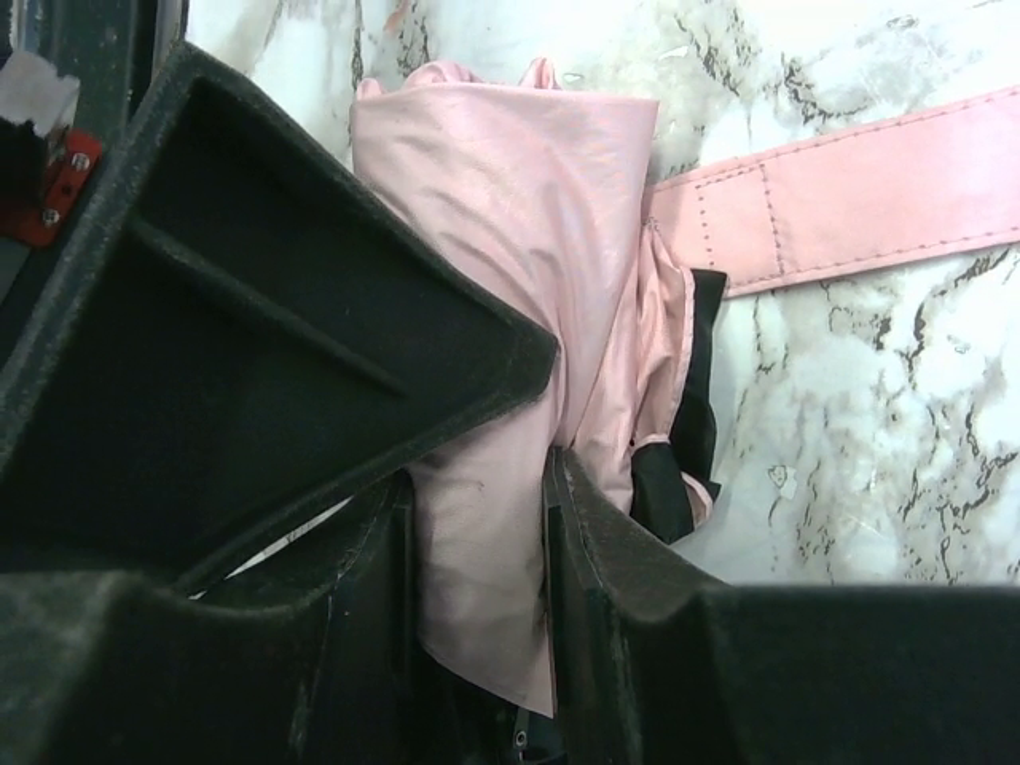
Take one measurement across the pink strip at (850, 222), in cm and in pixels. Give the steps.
True span ~ 3.0 cm
Opposite edges: (829, 136), (863, 270)
Span in the image = sqrt((863 - 829)**2 + (270 - 136)**2) = 138 px
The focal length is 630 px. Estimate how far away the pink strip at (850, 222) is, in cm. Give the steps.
Depth = focal length * true span / span in the image = 630 * 3.0 / 138 = 13.7 cm
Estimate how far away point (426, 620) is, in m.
0.120
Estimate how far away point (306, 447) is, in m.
0.098
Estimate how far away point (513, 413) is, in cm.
11.5
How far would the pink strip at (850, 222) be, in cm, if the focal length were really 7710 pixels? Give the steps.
Depth = focal length * true span / span in the image = 7710 * 3.0 / 138 = 167.6 cm
